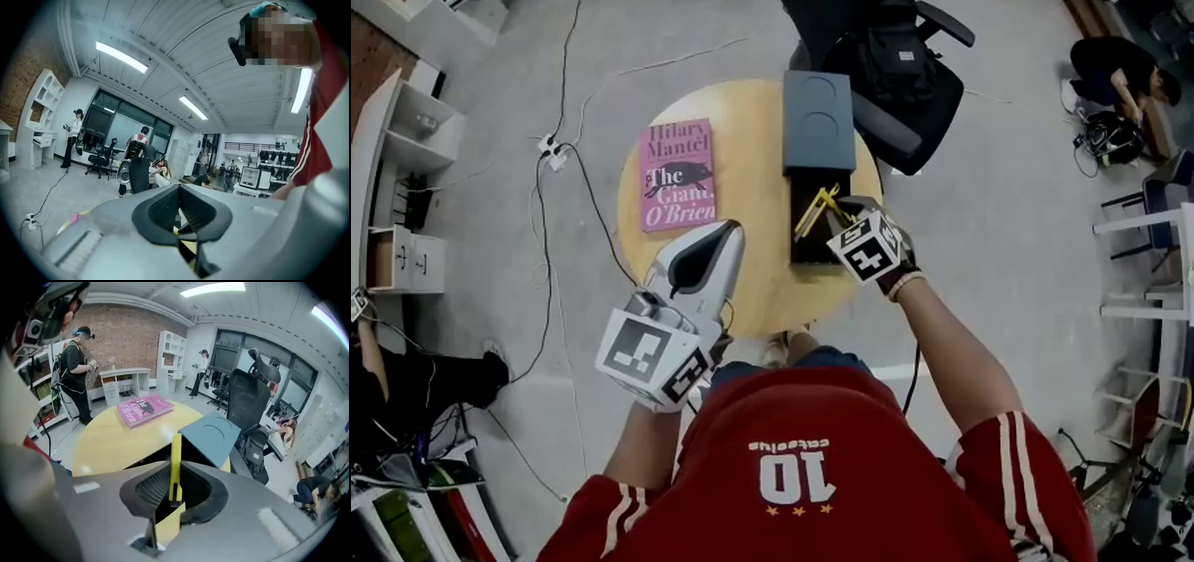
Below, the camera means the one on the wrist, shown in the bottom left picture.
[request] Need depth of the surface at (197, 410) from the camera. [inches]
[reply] Roughly 78.9 inches.
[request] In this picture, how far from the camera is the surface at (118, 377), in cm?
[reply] Roughly 176.9 centimeters.
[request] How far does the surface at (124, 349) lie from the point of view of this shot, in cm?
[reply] Roughly 152.8 centimeters.
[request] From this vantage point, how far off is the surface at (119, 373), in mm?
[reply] Roughly 1399 millimeters.
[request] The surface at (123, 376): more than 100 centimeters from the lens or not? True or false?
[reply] True.
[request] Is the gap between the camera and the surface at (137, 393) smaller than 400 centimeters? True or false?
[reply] True.
